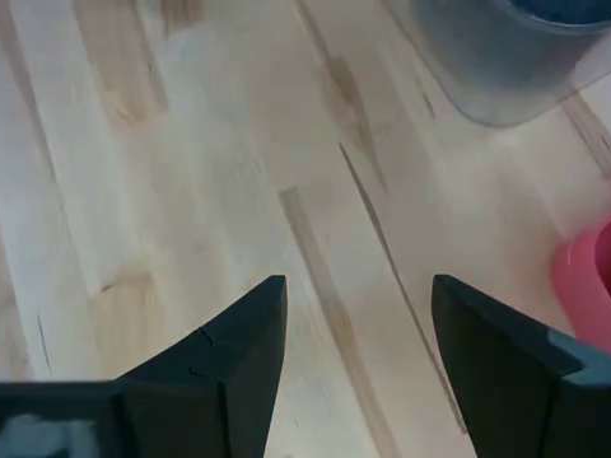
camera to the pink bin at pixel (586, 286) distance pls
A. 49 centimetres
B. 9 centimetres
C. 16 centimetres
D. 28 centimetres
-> C
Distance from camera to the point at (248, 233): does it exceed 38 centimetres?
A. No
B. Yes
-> A
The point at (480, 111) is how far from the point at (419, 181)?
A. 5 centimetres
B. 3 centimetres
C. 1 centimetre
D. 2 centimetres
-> A
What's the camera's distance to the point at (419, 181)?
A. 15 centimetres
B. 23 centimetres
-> B
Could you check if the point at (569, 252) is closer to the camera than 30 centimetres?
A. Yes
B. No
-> A
